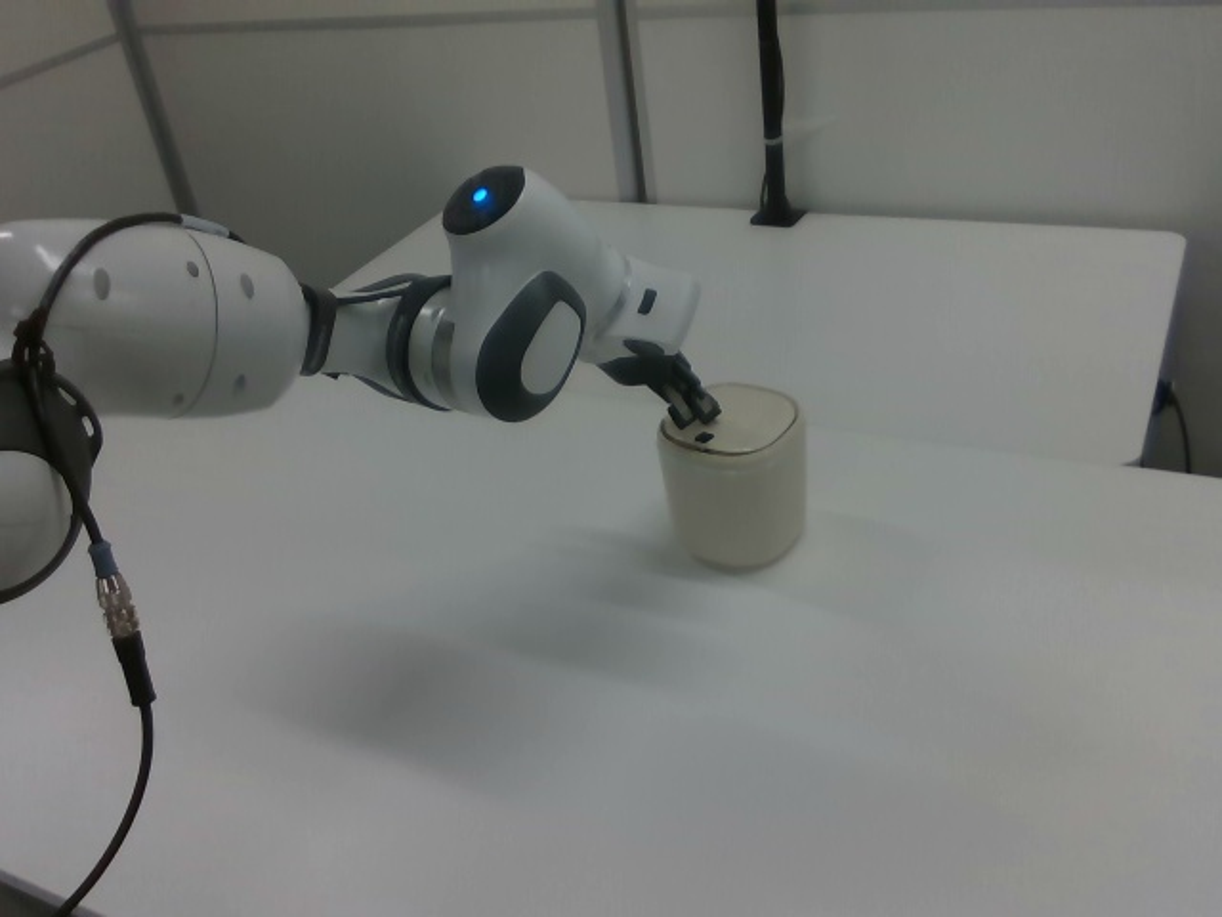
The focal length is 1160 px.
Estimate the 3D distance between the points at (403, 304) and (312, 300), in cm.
7.7
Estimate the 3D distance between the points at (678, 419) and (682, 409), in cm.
0.9
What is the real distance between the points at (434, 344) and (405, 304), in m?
0.054
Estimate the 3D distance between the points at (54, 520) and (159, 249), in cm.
16.4
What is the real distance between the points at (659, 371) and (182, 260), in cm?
44.1
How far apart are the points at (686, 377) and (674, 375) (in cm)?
2.7
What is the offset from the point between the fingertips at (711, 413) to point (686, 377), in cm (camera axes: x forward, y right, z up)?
-7.8, -2.9, 2.9
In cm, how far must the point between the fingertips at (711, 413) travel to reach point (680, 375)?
9.3
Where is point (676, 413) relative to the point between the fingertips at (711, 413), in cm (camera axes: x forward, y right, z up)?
-8.9, -3.8, -0.3
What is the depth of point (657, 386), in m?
0.985
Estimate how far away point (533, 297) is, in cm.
82.3
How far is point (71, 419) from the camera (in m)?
0.561
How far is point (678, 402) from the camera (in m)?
0.993
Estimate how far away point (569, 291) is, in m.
0.850
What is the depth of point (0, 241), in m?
0.580
